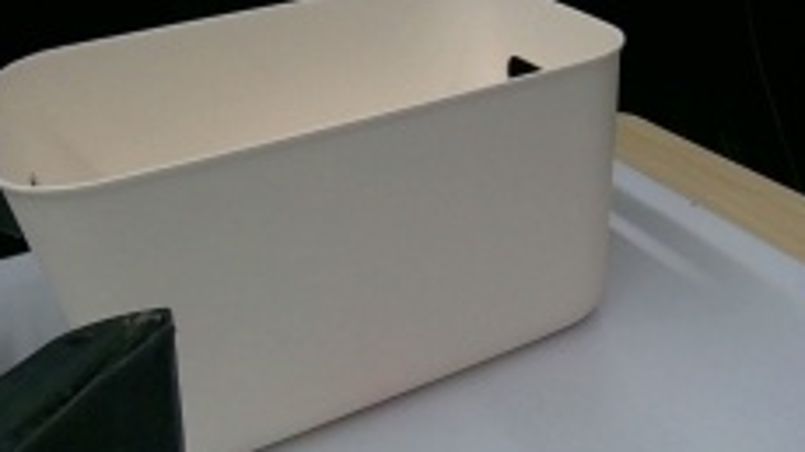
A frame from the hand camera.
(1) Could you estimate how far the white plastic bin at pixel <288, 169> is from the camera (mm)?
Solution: 272 millimetres
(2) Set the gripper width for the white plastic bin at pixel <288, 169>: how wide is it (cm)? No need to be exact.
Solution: 23 centimetres
